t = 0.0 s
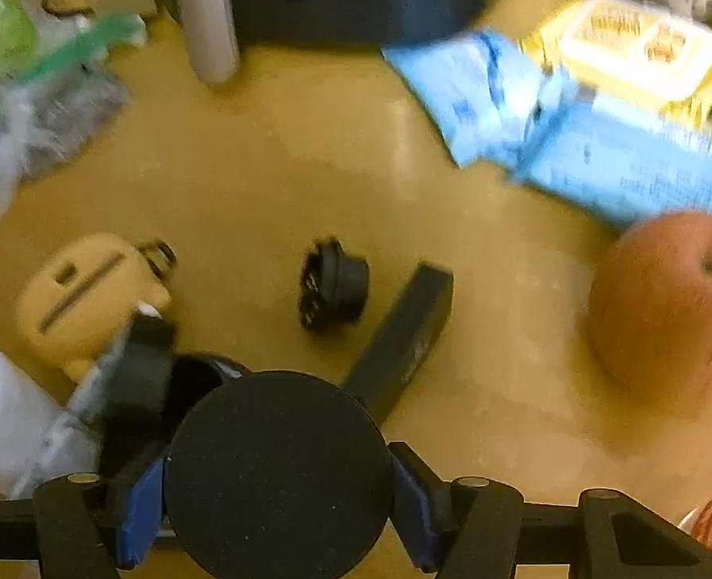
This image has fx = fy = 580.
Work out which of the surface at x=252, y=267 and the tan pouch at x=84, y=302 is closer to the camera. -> tan pouch at x=84, y=302
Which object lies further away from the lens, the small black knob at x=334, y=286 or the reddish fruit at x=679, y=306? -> small black knob
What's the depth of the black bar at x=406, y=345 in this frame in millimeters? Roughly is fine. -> 221
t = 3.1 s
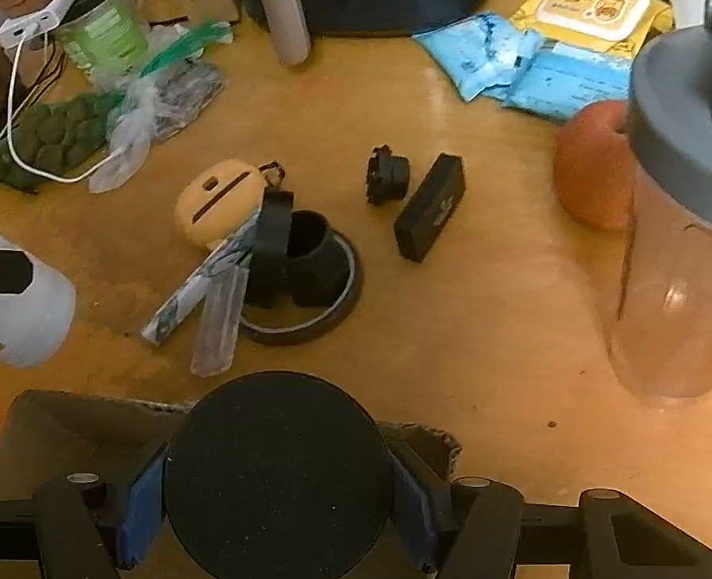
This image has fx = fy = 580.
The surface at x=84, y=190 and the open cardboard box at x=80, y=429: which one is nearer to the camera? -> open cardboard box at x=80, y=429
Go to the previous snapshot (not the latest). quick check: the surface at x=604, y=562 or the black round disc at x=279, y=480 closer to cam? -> surface at x=604, y=562
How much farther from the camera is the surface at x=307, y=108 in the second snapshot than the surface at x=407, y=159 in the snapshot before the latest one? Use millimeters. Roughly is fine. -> 165
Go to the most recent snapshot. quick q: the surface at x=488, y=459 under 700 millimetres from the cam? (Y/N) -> Y
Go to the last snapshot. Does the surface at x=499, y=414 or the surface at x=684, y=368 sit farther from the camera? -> surface at x=499, y=414
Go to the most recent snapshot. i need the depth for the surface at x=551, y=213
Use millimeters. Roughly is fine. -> 368
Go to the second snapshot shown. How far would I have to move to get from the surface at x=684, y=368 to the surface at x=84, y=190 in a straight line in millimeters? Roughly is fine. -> 492
